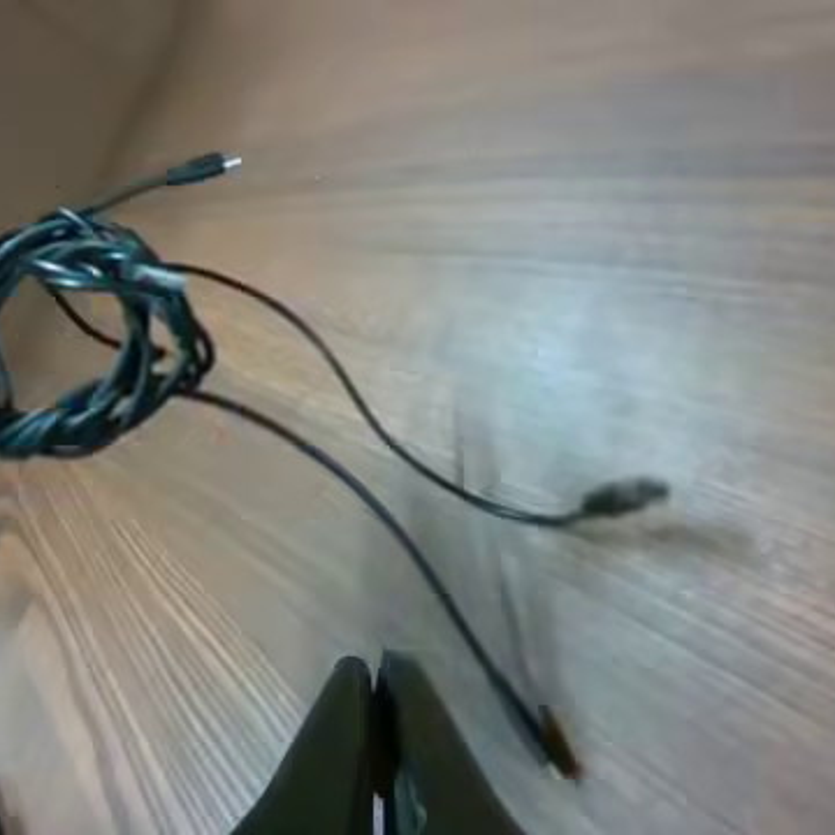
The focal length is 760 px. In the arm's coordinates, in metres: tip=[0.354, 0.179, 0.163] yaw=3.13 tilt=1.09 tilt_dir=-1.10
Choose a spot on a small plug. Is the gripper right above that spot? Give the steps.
Small plug: at (625, 497)
Going straight down, the gripper lands at: (796, 752)
Gap right in the picture: about -0.040 m
Gap up in the picture: about 0.087 m
Picture right, in the arm's axes = (cos(yaw), sin(yaw)) = (cos(3.13), sin(3.13)) = (-1.000, 0.012)
Picture up, in the arm's axes = (-sin(yaw), cos(yaw)) = (-0.012, -1.000)
Move = gap right * picture right + gap up * picture up = -0.040 * (-1.000, 0.012) + 0.087 * (-0.012, -1.000) = (0.039, -0.087) m
Goal = tip + move = (0.354, 0.179) + (0.039, -0.087) = (0.393, 0.092) m
Length of the move = sqrt(0.039^2 + (-0.087)^2) = 0.095 m
Lined up (within 0.02 m)? 0.095 >= 0.02, so no
